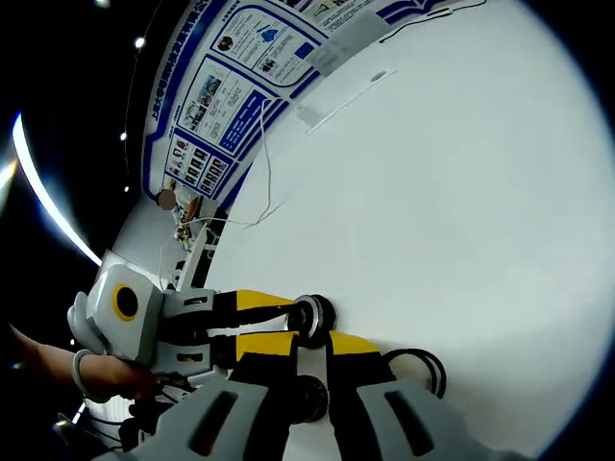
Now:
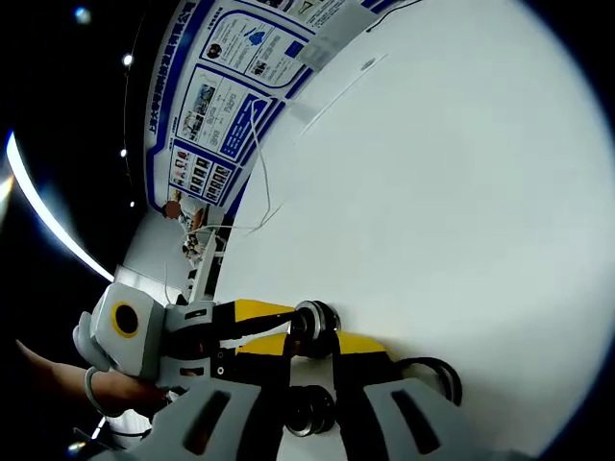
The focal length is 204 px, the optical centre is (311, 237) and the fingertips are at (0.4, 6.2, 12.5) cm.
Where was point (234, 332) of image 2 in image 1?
[235, 321]
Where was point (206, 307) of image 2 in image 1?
[206, 295]
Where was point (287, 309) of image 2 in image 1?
[287, 302]
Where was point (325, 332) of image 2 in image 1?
[322, 325]
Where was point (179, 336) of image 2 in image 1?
[176, 322]
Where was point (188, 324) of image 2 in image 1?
[187, 310]
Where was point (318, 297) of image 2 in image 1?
[316, 291]
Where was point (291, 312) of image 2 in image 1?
[291, 305]
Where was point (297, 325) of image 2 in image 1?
[295, 316]
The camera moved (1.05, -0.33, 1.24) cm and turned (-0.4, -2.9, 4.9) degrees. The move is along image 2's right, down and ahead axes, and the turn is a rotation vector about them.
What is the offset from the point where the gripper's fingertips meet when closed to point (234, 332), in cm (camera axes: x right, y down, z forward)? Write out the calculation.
Same point in image 1: (235, 321)
Lens distortion: too large to triangulate
Depth by eye ~ 13.8 cm
Right of the camera ~ -5.9 cm
Down from the camera ~ 7.4 cm
Offset = (right, down, depth) - fingertips = (-5.9, 7.4, 13.8) - (0.4, 6.2, 12.5) = (-6.3, 1.2, 1.3) cm
Between the fingers? no
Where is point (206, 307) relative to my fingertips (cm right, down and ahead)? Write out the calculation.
Same point in image 1: (206, 295)
Lens distortion: too large to triangulate
Depth by eye ~ 15.1 cm
Right of the camera ~ -9.0 cm
Down from the camera ~ 6.0 cm
Offset = (right, down, depth) - fingertips = (-9.0, 6.0, 15.1) - (0.4, 6.2, 12.5) = (-9.4, -0.2, 2.6) cm
Between the fingers? no
